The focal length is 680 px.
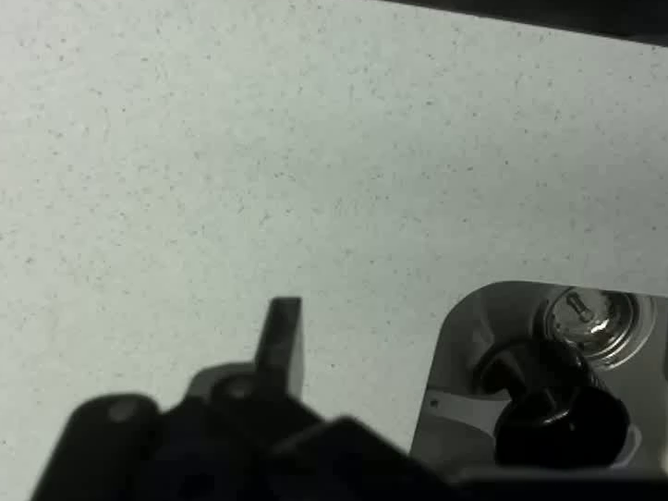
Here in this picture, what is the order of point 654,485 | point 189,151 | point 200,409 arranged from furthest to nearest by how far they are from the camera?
point 189,151, point 200,409, point 654,485

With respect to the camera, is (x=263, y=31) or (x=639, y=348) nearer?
(x=263, y=31)

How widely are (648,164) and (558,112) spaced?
2.63 inches

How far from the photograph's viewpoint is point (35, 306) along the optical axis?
42.1 centimetres

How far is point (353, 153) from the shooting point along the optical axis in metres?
0.39

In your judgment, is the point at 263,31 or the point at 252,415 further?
the point at 263,31

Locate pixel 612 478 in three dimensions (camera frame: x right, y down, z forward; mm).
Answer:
(40, 33, 97)

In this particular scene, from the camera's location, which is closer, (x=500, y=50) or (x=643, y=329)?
(x=500, y=50)

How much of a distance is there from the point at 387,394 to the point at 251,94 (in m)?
0.22

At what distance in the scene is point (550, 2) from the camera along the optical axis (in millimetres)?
1189

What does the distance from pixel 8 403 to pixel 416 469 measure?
0.43 metres

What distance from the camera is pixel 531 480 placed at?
0.10 metres

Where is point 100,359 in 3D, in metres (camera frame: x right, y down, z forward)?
(-0.149, 0.069, 0.439)

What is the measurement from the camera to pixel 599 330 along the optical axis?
0.65 metres

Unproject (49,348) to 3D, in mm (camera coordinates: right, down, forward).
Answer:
(-179, 61, 434)

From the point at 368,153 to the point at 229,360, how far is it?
164 mm

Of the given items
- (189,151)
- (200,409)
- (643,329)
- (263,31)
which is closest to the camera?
(200,409)

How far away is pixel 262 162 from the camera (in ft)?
1.27

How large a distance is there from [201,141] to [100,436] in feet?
0.97

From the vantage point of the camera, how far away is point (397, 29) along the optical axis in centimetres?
35.9

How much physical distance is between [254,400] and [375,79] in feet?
0.94

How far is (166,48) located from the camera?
35.9cm

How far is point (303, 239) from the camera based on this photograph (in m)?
0.41
